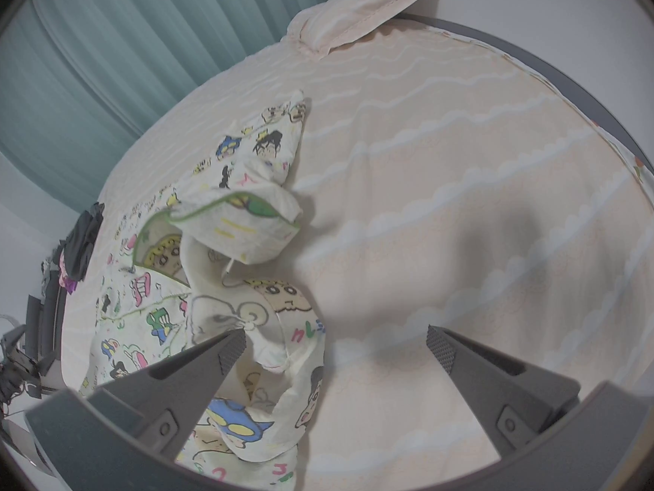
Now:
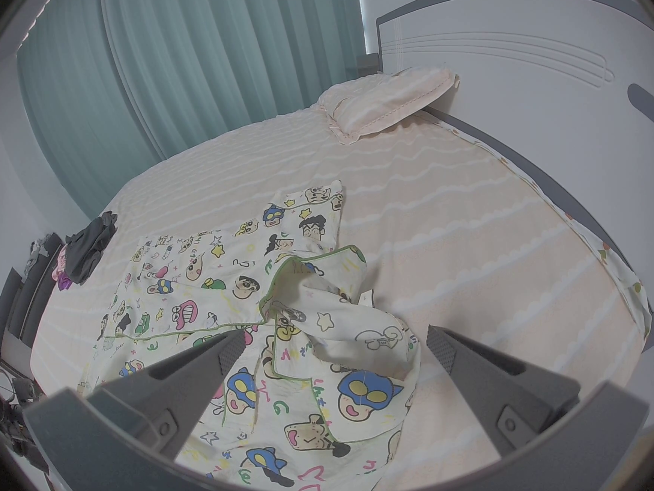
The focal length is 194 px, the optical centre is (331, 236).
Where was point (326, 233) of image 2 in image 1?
[282, 149]
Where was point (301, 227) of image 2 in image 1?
[255, 149]
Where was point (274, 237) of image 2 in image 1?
[226, 168]
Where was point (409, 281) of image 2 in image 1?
[394, 189]
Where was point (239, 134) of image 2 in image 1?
[207, 86]
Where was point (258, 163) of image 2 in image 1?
[221, 104]
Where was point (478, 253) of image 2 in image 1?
[490, 149]
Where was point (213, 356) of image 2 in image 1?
on the gripper
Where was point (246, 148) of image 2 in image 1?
[212, 95]
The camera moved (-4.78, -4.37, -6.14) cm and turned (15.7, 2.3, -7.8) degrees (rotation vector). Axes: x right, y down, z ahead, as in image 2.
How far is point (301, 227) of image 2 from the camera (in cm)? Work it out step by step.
In image 1: (255, 149)
Lens distortion: too large to triangulate
Estimated depth ≈ 30.6 cm
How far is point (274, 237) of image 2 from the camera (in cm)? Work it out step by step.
In image 1: (226, 168)
Lens distortion: too large to triangulate
Estimated depth ≈ 29.9 cm
